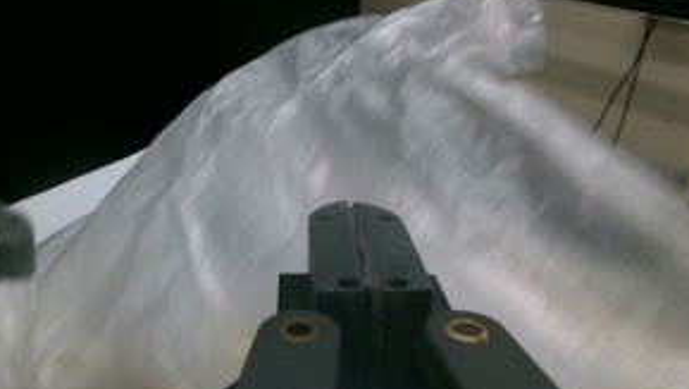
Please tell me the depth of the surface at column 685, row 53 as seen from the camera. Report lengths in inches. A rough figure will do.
Approx. 53 in
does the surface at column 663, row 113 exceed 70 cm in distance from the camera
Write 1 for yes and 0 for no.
1
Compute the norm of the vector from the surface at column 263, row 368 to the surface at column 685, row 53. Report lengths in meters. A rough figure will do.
Approx. 1.59 m
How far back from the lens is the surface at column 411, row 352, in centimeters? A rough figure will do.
Approx. 8 cm
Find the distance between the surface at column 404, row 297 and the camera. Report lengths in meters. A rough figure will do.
Approx. 0.08 m
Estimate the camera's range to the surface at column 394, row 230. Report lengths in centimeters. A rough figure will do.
Approx. 10 cm
